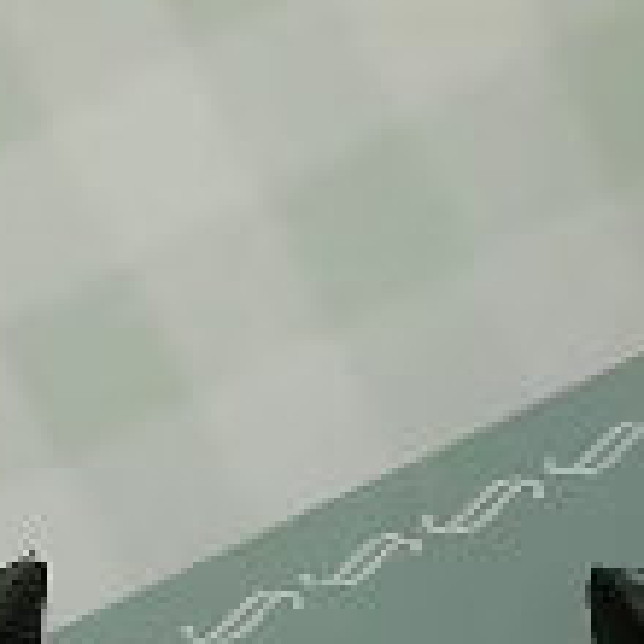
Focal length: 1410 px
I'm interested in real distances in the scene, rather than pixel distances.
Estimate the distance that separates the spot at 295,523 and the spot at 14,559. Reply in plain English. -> The segment joining the spot at 295,523 and the spot at 14,559 has a length of 74 mm.
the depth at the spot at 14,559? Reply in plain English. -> From where the picture was taken, the spot at 14,559 is about 365 mm away.
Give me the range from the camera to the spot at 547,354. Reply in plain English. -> The photo places the spot at 547,354 at a depth of 351 mm.
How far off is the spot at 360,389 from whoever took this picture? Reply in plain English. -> The z-distance from the camera to the spot at 360,389 is 355 mm.
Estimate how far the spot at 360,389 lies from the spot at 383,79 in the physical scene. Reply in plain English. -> The Euclidean distance from the spot at 383,79 to the spot at 360,389 measures 77 mm.
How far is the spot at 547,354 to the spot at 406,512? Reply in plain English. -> distance from the spot at 547,354 to the spot at 406,512 is roughly 54 mm
